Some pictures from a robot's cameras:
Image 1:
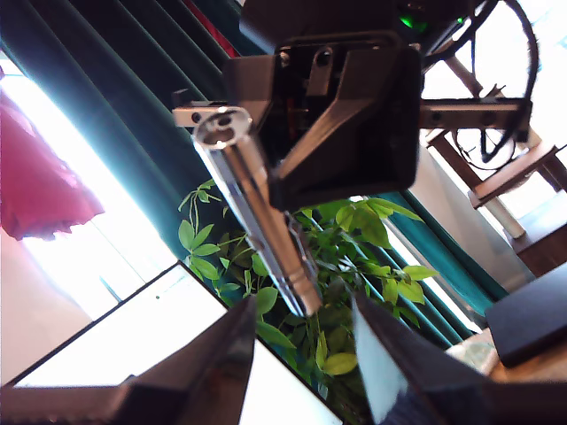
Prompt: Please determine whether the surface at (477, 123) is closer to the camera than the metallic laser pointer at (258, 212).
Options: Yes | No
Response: No

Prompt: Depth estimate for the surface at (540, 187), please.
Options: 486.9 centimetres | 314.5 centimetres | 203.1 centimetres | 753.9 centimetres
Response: 314.5 centimetres

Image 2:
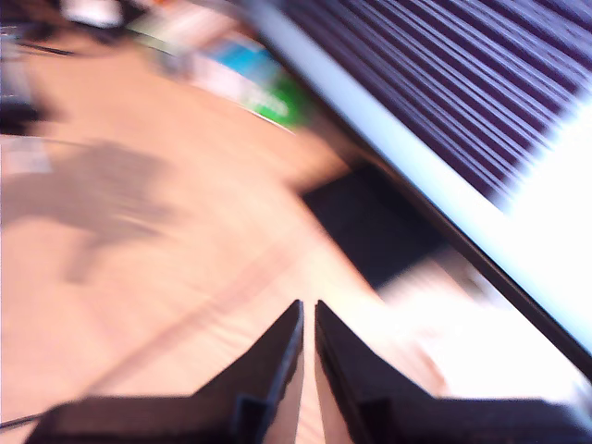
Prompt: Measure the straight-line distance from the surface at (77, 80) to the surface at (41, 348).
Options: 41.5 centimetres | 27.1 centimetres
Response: 41.5 centimetres

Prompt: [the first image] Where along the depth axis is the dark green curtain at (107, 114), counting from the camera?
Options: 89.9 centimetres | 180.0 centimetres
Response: 89.9 centimetres

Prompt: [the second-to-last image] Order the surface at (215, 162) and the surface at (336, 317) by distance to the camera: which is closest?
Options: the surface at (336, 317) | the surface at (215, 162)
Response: the surface at (215, 162)

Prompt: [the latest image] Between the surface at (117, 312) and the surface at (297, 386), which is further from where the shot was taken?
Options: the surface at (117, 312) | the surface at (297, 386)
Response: the surface at (117, 312)

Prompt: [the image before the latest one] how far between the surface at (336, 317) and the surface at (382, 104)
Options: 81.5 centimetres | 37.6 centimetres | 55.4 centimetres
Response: 55.4 centimetres

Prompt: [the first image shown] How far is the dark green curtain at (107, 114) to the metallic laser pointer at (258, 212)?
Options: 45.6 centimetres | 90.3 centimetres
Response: 90.3 centimetres

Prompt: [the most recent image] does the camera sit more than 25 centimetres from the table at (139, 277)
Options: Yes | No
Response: Yes

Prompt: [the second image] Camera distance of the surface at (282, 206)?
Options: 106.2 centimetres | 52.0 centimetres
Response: 52.0 centimetres

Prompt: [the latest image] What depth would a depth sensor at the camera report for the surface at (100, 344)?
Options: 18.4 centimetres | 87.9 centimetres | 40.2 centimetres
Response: 40.2 centimetres

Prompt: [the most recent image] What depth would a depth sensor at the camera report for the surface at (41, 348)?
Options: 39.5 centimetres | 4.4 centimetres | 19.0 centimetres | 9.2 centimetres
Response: 39.5 centimetres

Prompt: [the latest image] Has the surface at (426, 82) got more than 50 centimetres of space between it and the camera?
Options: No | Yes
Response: No

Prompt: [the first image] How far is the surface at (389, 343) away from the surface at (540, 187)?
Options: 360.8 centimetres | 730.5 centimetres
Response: 360.8 centimetres

